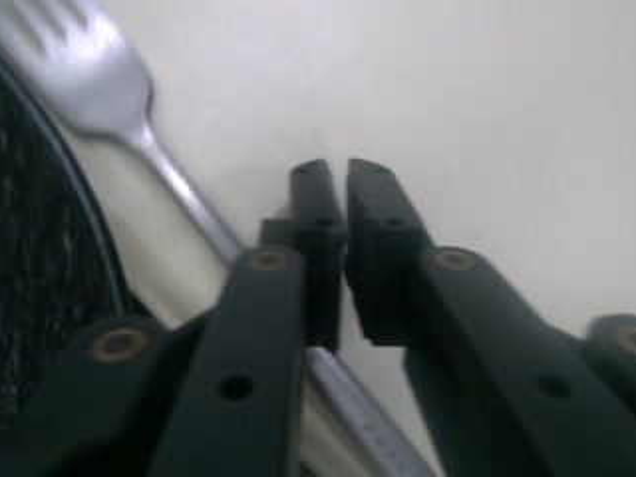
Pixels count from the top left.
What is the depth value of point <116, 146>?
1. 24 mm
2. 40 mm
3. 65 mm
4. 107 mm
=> 4. 107 mm
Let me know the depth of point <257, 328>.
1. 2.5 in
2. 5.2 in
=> 1. 2.5 in
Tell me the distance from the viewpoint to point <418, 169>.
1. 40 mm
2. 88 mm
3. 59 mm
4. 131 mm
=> 4. 131 mm
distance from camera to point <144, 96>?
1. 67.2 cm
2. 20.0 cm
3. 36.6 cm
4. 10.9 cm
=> 4. 10.9 cm
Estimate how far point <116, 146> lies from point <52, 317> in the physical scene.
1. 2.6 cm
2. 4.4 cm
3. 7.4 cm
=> 2. 4.4 cm
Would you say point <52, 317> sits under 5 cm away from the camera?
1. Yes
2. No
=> 2. No
